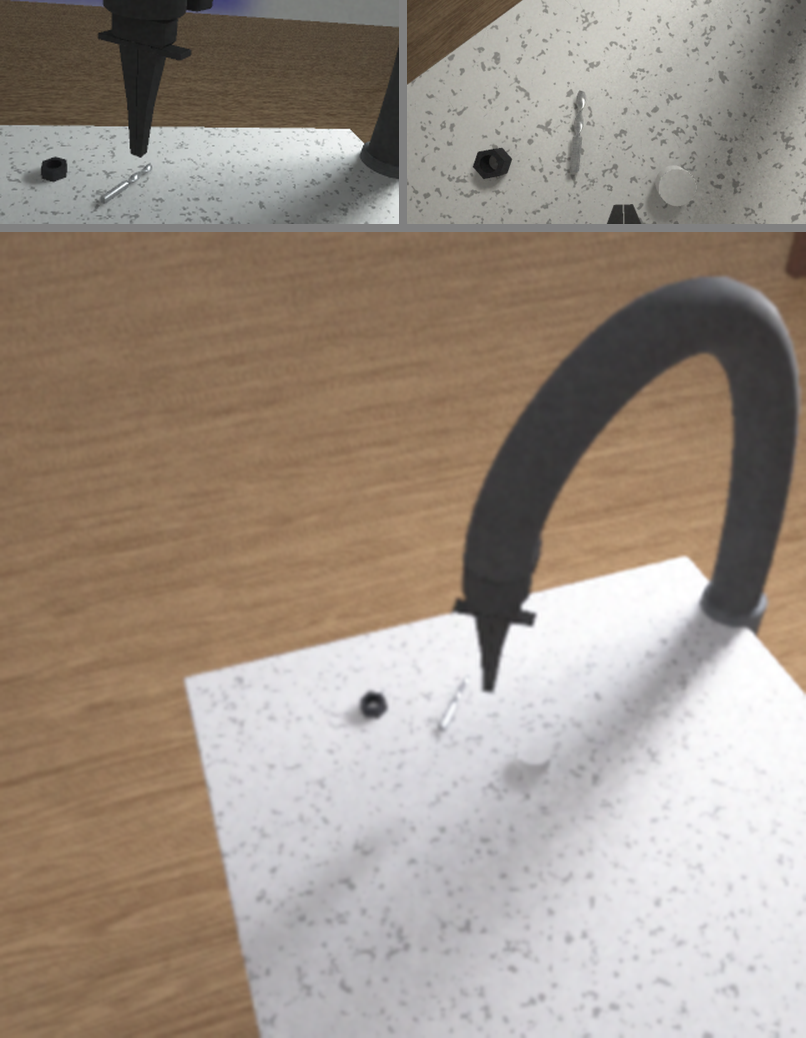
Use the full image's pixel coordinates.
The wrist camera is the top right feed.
Q: Give the straight-line distance between the drill bit and the tool tip. Give it in centimeters.
A: around 11.9 cm
Q: Should the end effector go left or right so it's aligned with the nut?
A: left
Q: To aim straight at the nut, how far up or down in the end effector's frame should the gripper travel? Give it in centimeters.
A: up by 1.7 cm
Q: Where's the cylinder relative to the claw, left or right?
A: right
Q: Along the line the hand is pointing, how far ahead of the fingertips does the cylinder lie? Give it in centimeters.
A: around 8.2 cm
